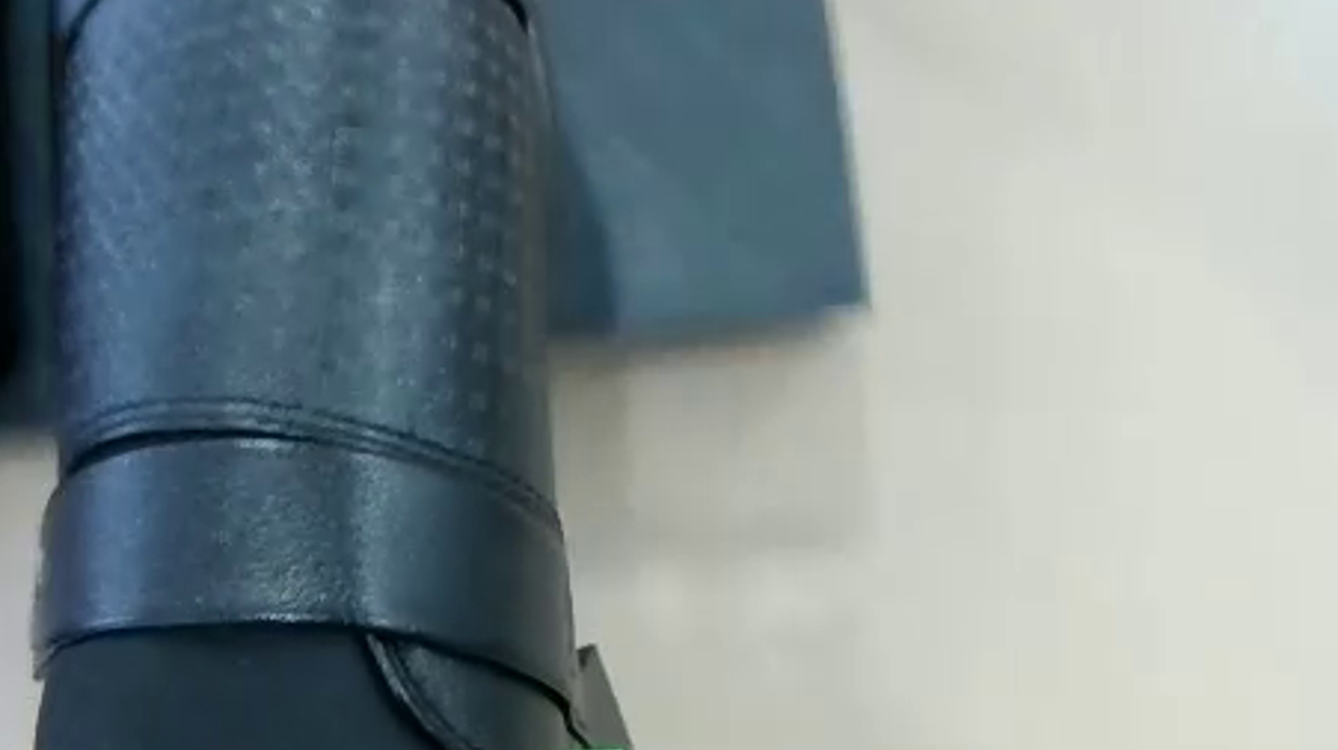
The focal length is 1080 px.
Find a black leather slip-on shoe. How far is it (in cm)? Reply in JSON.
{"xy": [312, 712], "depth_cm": 10.6}
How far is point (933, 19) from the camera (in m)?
0.374
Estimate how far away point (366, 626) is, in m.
0.109
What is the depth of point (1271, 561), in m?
0.340
